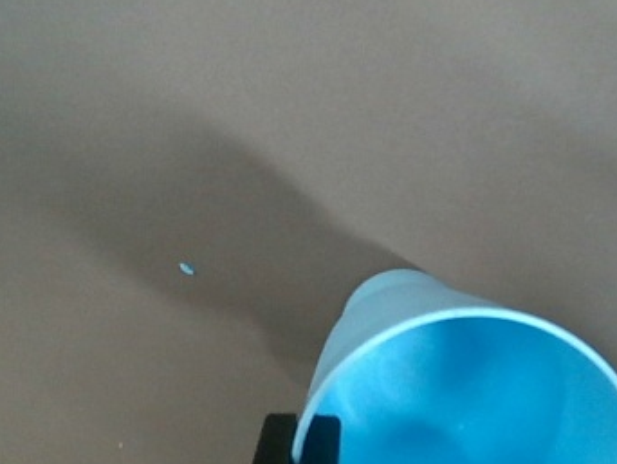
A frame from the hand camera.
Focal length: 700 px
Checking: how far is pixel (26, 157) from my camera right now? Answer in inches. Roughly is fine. About 12 in.
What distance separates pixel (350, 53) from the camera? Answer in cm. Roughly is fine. Somewhere near 30 cm.
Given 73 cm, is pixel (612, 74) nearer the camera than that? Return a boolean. True
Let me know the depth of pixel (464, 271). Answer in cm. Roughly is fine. 32 cm.
